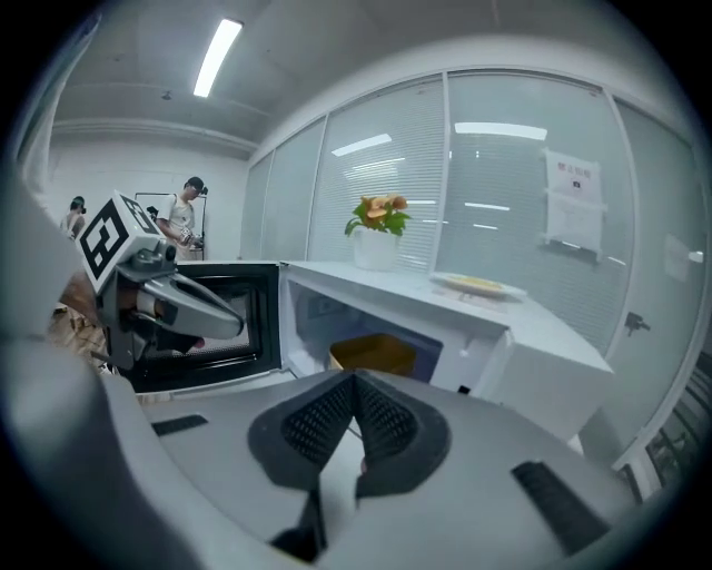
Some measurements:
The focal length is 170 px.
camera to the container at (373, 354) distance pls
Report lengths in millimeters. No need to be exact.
372
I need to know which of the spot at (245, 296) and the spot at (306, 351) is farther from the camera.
spot at (306, 351)
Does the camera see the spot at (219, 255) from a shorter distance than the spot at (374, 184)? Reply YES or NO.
NO
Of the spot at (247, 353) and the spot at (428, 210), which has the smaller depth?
spot at (247, 353)
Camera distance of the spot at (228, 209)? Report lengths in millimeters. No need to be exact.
2401
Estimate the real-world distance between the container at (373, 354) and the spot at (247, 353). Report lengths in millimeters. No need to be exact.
276
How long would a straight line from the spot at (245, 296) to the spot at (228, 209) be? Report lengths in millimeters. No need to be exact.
3283
